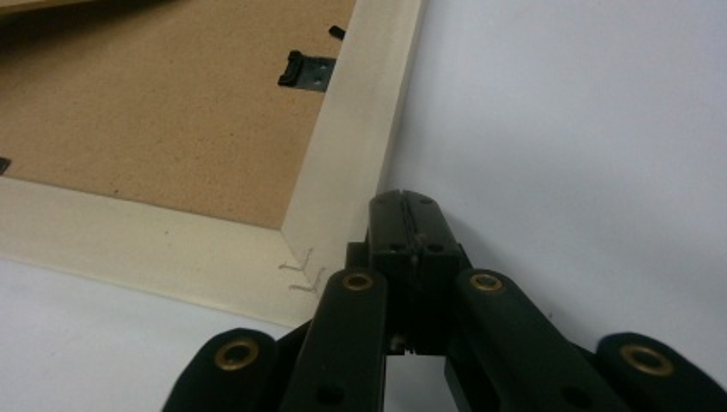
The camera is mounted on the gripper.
Need to know the nearer one: the spot at <674, 339> or the spot at <120, 148>.
spot at <674, 339>
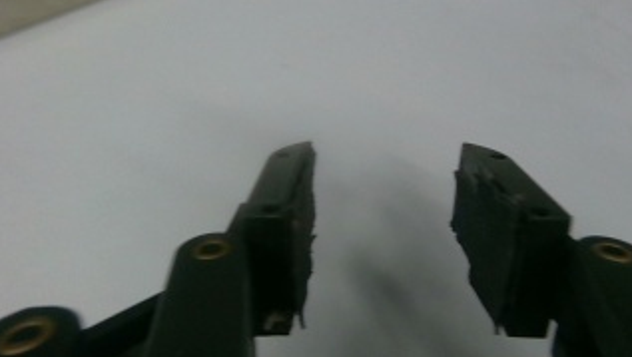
Need to know the nearer one: the spot at <429, 176> or the spot at <224, 42>.
spot at <429, 176>
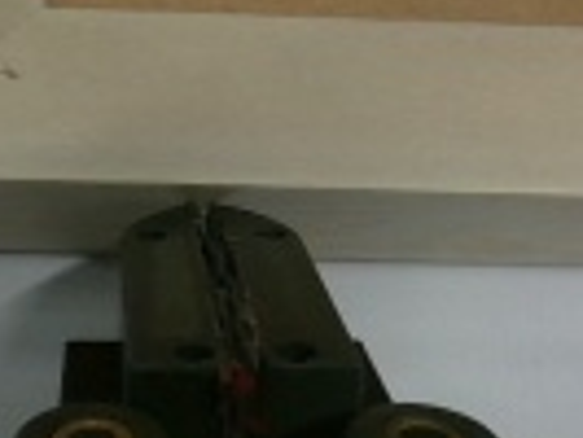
Need to know the nearer one: the spot at <278, 286> or the spot at <339, 194>.
spot at <278, 286>
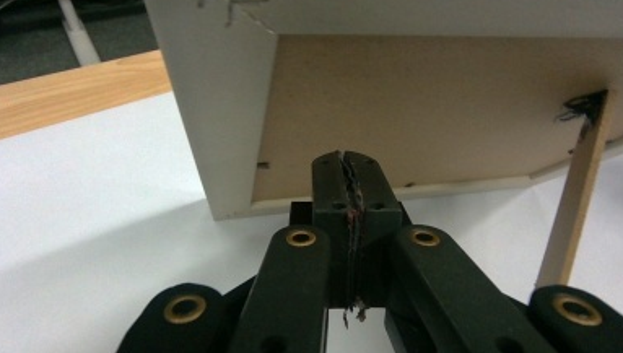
Need to know the nearer one: the spot at <127, 54> or the spot at <493, 252>.
spot at <493, 252>
